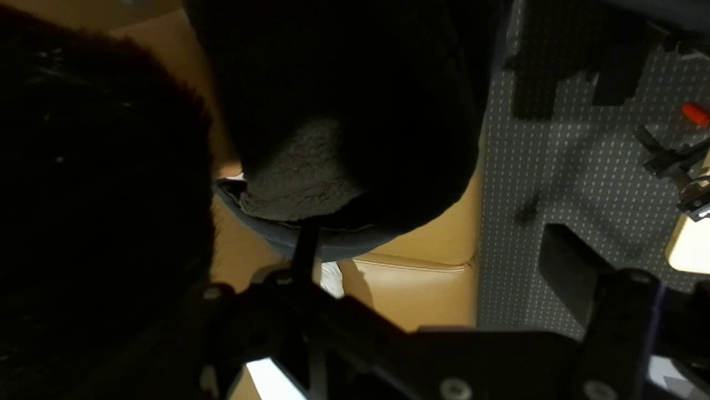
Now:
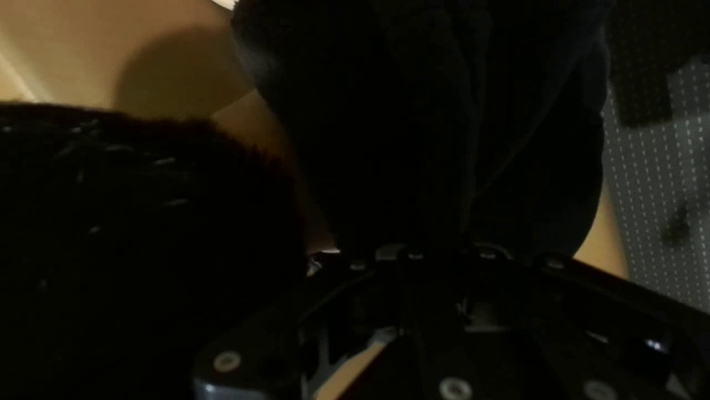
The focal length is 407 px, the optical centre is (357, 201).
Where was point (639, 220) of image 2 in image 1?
[503, 199]
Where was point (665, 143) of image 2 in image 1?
[540, 139]
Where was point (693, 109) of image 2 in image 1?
[568, 117]
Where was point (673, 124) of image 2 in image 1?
[550, 125]
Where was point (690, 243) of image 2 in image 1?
[533, 225]
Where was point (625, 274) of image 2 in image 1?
[476, 239]
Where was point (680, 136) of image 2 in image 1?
[552, 137]
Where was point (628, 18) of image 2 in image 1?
[544, 20]
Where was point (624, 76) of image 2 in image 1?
[527, 72]
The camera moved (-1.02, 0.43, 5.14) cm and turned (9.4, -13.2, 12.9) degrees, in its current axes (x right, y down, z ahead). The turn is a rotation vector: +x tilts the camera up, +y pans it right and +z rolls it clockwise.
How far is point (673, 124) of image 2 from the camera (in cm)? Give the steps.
Same point in image 1: (550, 125)
Lens distortion: small
Without the rotation = (550, 125) rotated by (-9.4, 13.2, -12.9) degrees = (655, 129)
Shift in x = 655 - 673 = -18 px
Pixels from centre = 655 - 357 = 298 px
Depth = (focal length · move right - pixels from centre · move ahead) / shift = (407 · (-1.02) - 298 · 5.14) / (-18) = (-415.14 - 1531.72) / (-18) = -1946.86 / (-18) = 108.2 cm
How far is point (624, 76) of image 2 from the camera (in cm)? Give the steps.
Same point in image 1: (527, 72)
Lens distortion: small
Without the rotation = (527, 72) rotated by (-9.4, 13.2, -12.9) degrees = (608, 83)
Shift in x = 608 - 624 = -16 px
Pixels from centre = 608 - 357 = 251 px
Depth = (focal length · move right - pixels from centre · move ahead) / shift = (407 · (-1.02) - 251 · 5.14) / (-16) = (-415.14 - 1290.14) / (-16) = -1705.28 / (-16) = 106.6 cm
